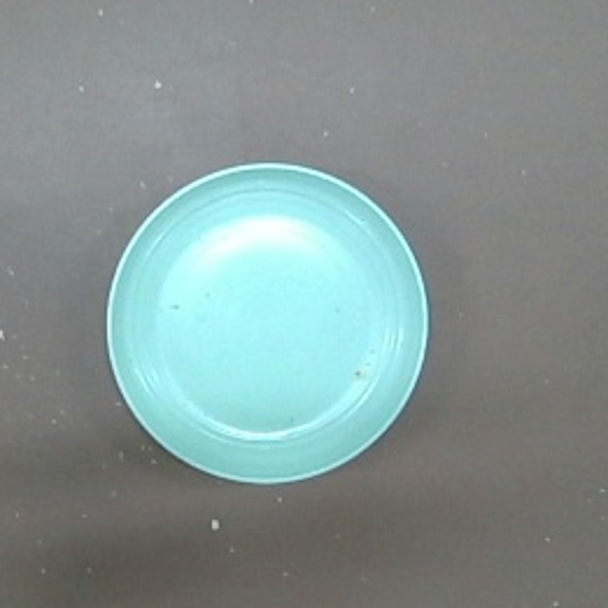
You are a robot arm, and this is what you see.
Looking at the mint-green plate near x=269, y=322, how wide is it? Use a full sentence.

The mint-green plate near x=269, y=322 measures 20.0 cm across.

